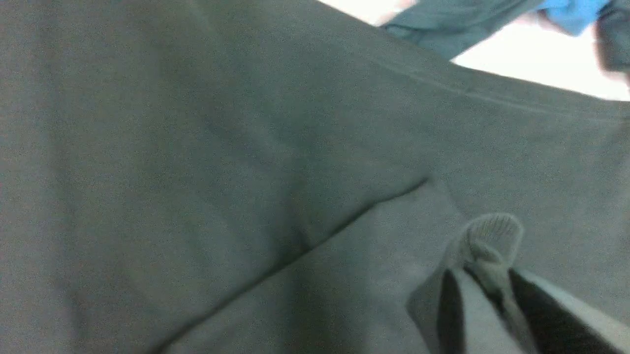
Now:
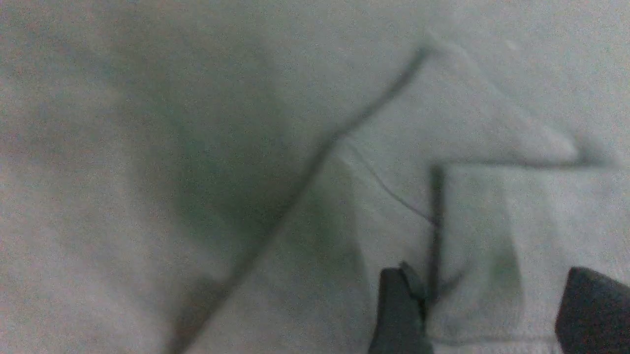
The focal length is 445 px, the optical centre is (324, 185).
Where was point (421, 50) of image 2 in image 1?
[424, 172]
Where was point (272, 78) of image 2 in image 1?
[352, 164]
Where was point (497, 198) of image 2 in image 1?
[443, 251]
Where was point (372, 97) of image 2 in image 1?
[395, 186]
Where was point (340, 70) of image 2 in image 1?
[384, 170]
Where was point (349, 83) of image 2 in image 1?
[386, 177]
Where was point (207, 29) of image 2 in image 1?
[329, 134]
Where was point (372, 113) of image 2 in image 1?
[393, 194]
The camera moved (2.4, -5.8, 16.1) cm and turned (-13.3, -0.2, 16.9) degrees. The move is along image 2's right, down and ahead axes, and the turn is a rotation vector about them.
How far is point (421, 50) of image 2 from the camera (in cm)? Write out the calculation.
Same point in image 1: (424, 172)
Lens distortion: small
Without the rotation = (424, 172) rotated by (13.3, 0.2, -16.9) degrees = (406, 37)
Disparity in x = 406 - 421 = -15 px
Pixels from centre = 406 - 324 = 82 px
Depth = (focal length * move right - pixels from centre * move ahead) / disparity = (445 * 2.4 - 82 * 16.1) / (-15) = (1068 - 1320.2) / (-15) = -252.2 / (-15) = 16.8 cm
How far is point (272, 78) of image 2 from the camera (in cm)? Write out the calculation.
Same point in image 1: (352, 164)
Lens distortion: small
Without the rotation = (352, 164) rotated by (13.3, 0.2, -16.9) degrees = (331, 51)
Disparity in x = 331 - 272 = 59 px
Pixels from centre = 331 - 324 = 7 px
Depth = (focal length * move right - pixels from centre * move ahead) / disparity = (445 * 2.4 - 7 * 16.1) / 59 = (1068 - 112.7) / 59 = 955.3 / 59 = 16.2 cm
